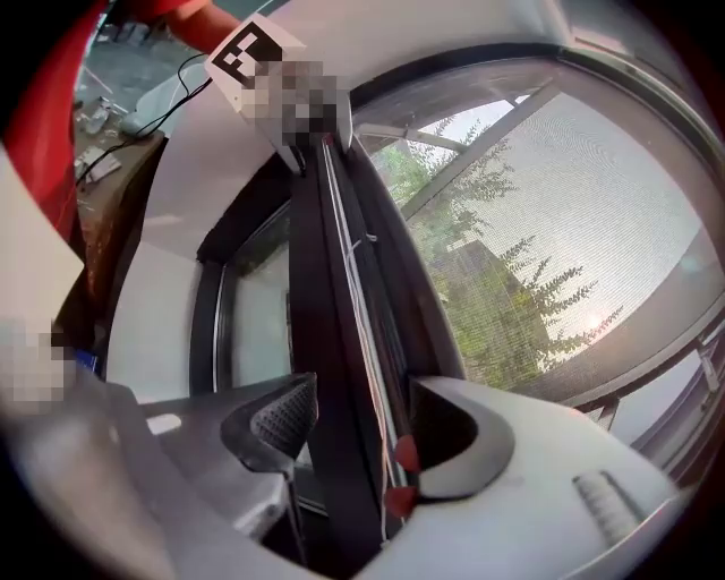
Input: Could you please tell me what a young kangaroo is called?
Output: A young kangaroo is called a joey.
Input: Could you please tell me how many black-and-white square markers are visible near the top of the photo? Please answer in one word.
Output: One
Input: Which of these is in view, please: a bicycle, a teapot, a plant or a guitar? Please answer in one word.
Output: Plant
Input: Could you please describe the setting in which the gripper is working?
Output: The gripper is working indoors, right beside a dark-framed window.
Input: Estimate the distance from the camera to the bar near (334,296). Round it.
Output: The depth is 12 centimeters.
